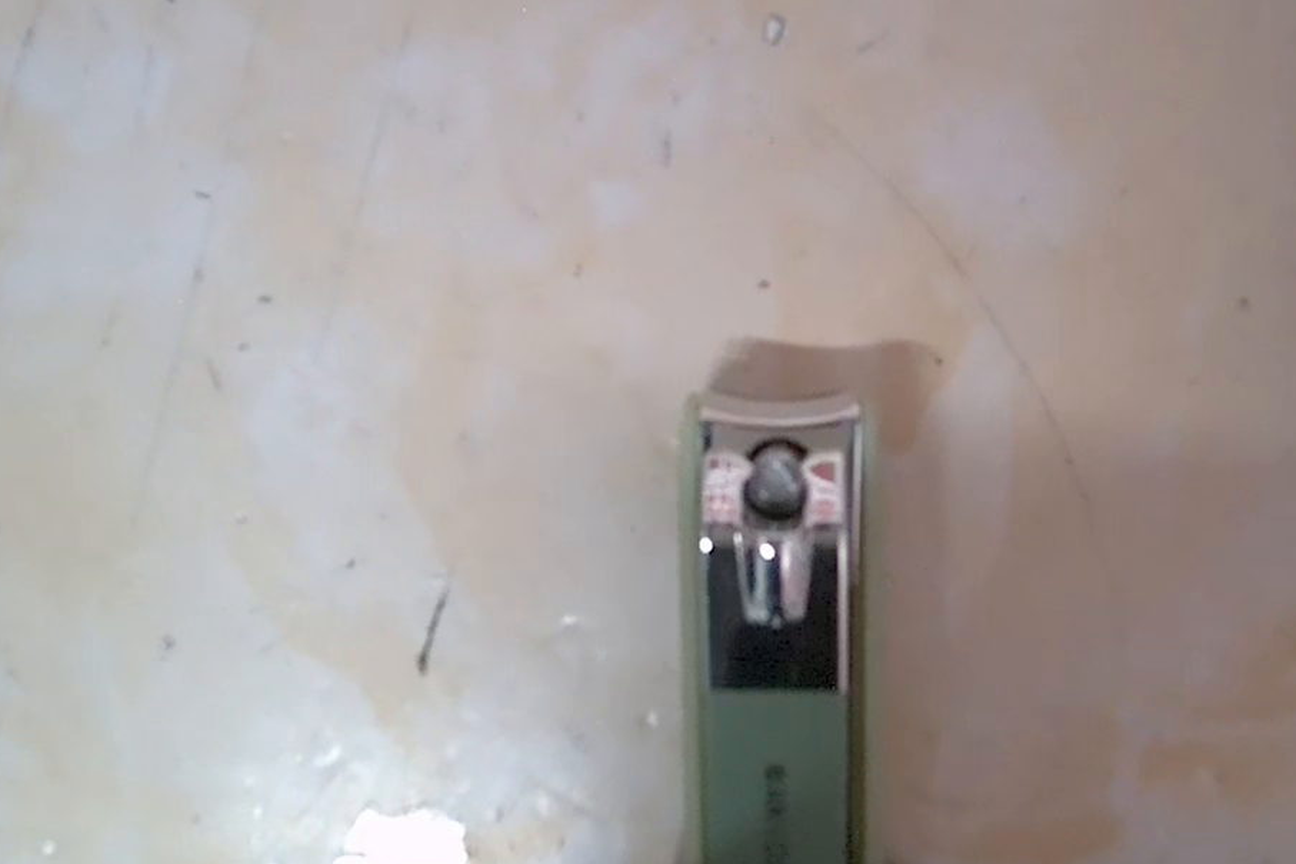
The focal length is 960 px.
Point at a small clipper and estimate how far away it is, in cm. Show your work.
Position in the image: (772, 547)
Edge pixels: (691, 845), (868, 843)
Size in the image = sqrt((868 - 691)^2 + (845 - 843)^2) = 177 px
Real size: about 1.7 cm
Depth = focal length * real size / size in the image = 960 * 1.7 / 177 = 9.2 cm
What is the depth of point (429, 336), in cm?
10.1
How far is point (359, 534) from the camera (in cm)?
10.2
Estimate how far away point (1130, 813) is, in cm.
9.9
